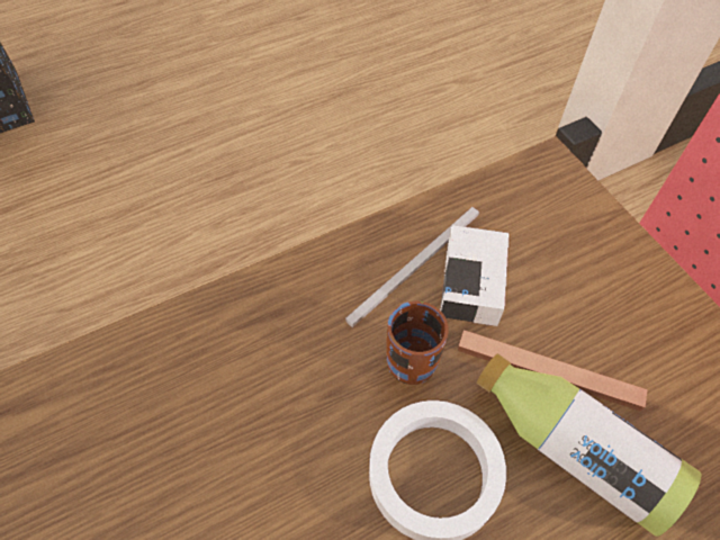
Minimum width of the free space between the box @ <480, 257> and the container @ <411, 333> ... 2.8 cm
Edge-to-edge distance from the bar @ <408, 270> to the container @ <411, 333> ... 3.8 cm
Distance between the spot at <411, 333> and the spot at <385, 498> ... 14.3 cm
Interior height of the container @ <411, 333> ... 6.2 cm
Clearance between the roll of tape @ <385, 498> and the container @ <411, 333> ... 2.3 cm
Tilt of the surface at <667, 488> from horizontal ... 17 degrees
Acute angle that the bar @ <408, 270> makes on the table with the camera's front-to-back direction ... 44 degrees
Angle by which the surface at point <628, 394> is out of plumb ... 89 degrees
